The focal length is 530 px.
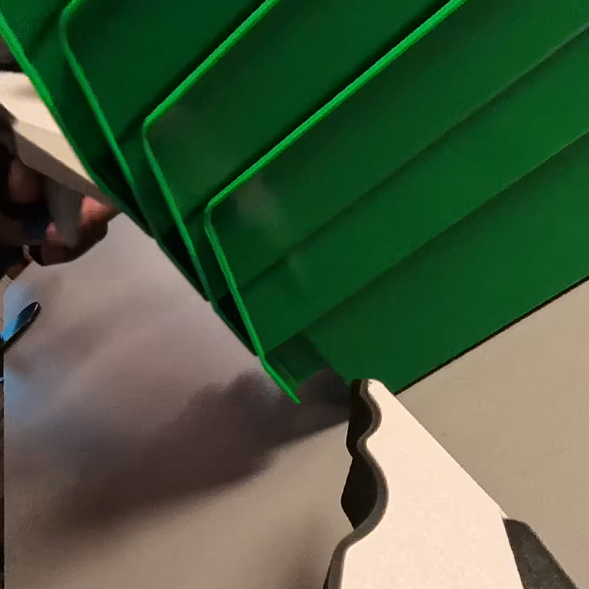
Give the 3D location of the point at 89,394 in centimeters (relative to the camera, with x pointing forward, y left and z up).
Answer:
(35.1, 14.4, -6.8)

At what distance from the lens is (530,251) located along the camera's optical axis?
7.73 inches

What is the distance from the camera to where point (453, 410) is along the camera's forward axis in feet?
0.621

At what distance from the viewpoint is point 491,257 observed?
0.635 ft

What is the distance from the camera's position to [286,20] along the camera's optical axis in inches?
5.41

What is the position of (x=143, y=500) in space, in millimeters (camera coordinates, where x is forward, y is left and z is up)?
(233, 71, -97)

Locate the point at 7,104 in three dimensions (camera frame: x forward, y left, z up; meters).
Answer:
(0.213, 0.114, 0.074)

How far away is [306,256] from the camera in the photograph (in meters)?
0.167

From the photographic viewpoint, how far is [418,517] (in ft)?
0.292

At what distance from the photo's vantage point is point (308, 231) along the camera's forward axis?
0.538 ft

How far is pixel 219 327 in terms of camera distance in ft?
1.040

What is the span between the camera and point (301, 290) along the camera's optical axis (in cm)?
17.2

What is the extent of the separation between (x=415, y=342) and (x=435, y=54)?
8.5 cm
